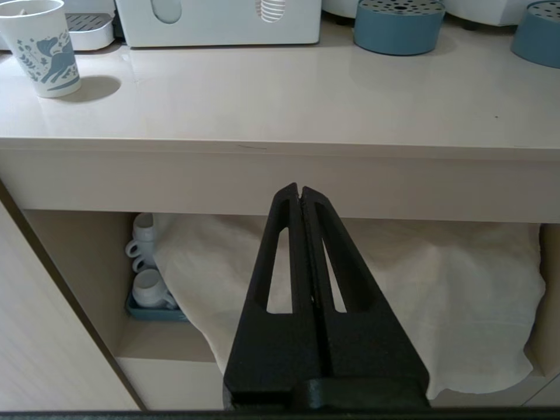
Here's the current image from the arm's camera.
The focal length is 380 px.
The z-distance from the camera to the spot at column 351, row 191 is 0.406m.
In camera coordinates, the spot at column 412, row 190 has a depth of 0.404m.
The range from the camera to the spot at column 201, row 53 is 0.535m.
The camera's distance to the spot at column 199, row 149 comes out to 0.374m.
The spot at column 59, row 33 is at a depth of 0.402m.
